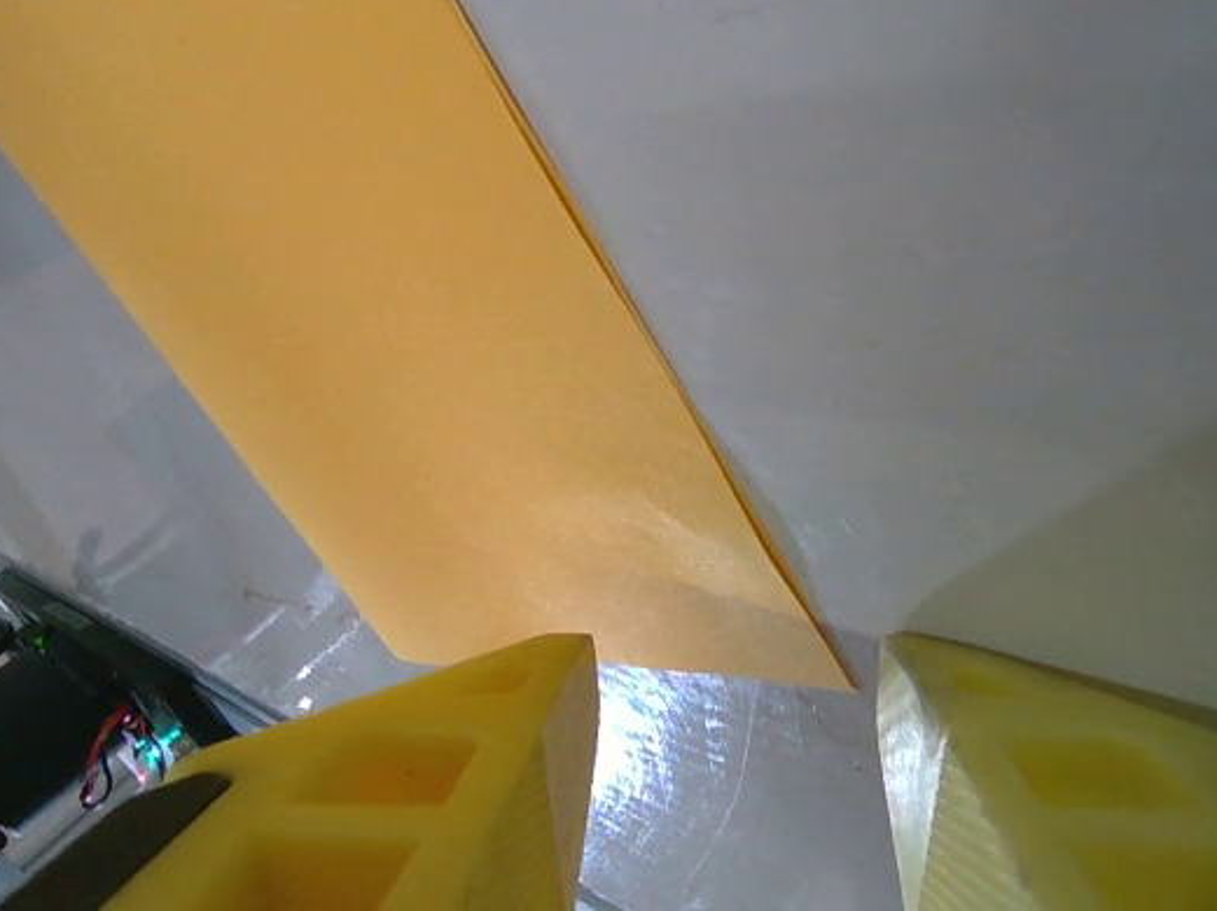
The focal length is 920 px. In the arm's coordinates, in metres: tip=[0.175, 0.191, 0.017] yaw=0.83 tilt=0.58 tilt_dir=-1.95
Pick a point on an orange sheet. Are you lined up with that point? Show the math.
Orange sheet: pixel (244, 87)
Going straight down, the gripper lands at: (778, 625)
Error right in the image ≈ -0.067 m
Error up in the image ≈ 0.047 m
Image right, in the arm's axes = (cos(yaw), sin(yaw)) = (cos(0.83), sin(0.83)) = (0.675, 0.738)
Image up, in the arm's axes = (-sin(yaw), cos(yaw)) = (-0.738, 0.675)
Move = error right * image right + error up * image up = -0.067 * (0.675, 0.738) + 0.047 * (-0.738, 0.675) = (-0.080, -0.018) m
Goal = tip + move = (0.175, 0.191) + (-0.080, -0.018) = (0.095, 0.173) m
Length of the move = sqrt((-0.080)^2 + (-0.018)^2) = 0.082 m
Lined up (within 0.02 m)? 0.082 >= 0.02, so no
